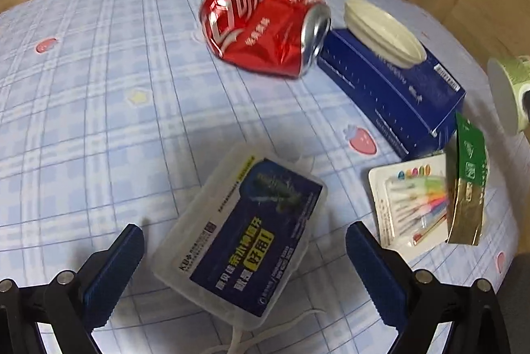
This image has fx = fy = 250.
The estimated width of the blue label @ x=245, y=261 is 0.031 meters.
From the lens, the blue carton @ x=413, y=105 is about 0.146 meters away.
